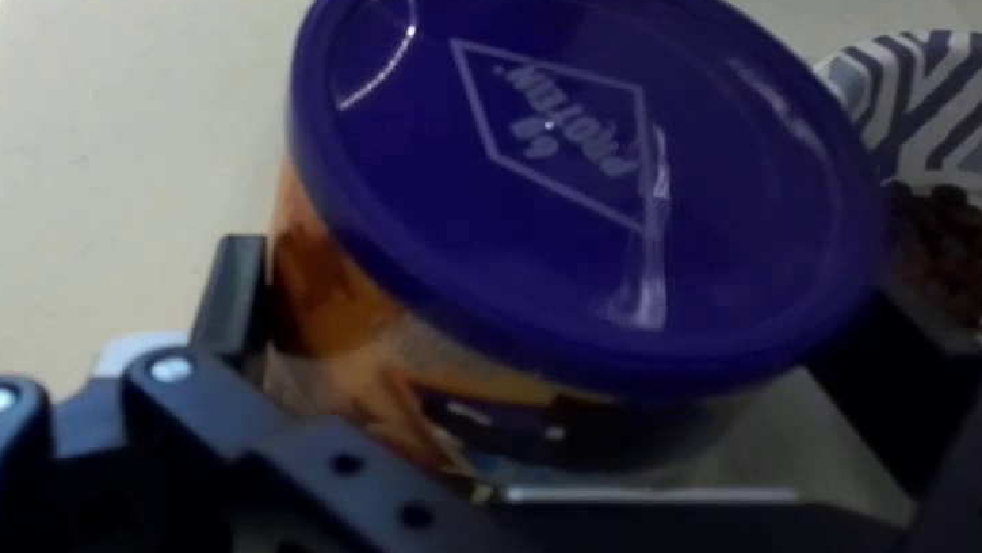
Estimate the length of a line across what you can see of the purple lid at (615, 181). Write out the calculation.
Actual size ≈ 7.8 cm
Edges: (298, 37), (864, 295)
Apparent size = √((864 − 298)² + (295 − 37)²) = 622 px
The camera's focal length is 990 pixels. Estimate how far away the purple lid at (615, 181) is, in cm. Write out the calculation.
Depth = focal length × actual size ÷ apparent size = 990 × 7.8 ÷ 622 = 12.4 cm
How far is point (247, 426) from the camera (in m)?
0.100
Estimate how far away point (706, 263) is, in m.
0.120
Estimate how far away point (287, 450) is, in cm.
9.2
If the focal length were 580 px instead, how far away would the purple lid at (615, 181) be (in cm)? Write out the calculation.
Depth = focal length × actual size ÷ apparent size = 580 × 7.8 ÷ 622 = 7.3 cm
